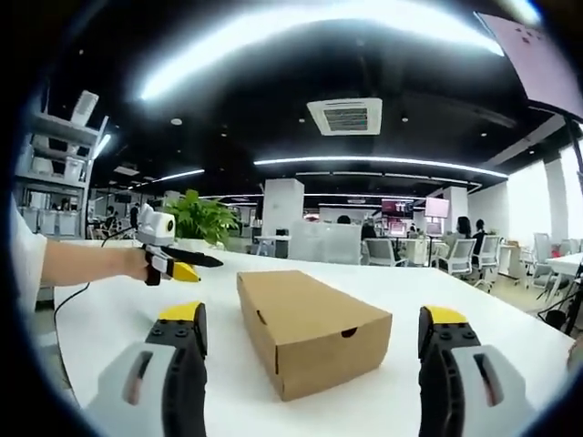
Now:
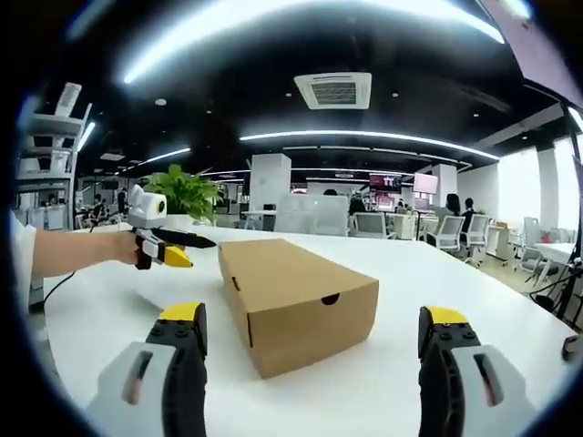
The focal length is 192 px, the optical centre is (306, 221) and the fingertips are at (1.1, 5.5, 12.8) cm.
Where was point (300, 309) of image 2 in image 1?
[322, 341]
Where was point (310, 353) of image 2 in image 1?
[328, 379]
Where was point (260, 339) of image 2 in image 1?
[285, 367]
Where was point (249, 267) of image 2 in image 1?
[270, 299]
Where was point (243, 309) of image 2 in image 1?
[271, 343]
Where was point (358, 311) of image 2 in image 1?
[373, 342]
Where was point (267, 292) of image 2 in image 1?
[291, 325]
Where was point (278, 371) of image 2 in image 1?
[298, 395]
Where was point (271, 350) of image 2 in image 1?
[293, 376]
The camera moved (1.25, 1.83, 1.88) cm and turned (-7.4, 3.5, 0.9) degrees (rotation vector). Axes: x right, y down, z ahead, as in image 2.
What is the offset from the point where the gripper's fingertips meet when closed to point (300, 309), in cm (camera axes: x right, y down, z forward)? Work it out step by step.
In image 1: (322, 341)
Lens distortion: too large to triangulate
Estimated depth ≈ 16.0 cm
Right of the camera ≈ -0.5 cm
Down from the camera ≈ 7.9 cm
From the fingertips = (right, down, depth) - fingertips = (-0.5, 7.9, 16.0) - (1.1, 5.5, 12.8) = (-1.6, 2.4, 3.2) cm
Between the fingers? no
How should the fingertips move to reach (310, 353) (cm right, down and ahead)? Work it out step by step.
In image 1: (328, 379)
Lens distortion: too large to triangulate
Estimated depth ≈ 17.2 cm
Right of the camera ≈ 0.4 cm
Down from the camera ≈ 14.3 cm
From the fingertips = (right, down, depth) - fingertips = (0.4, 14.3, 17.2) - (1.1, 5.5, 12.8) = (-0.7, 8.8, 4.4) cm
Between the fingers? no
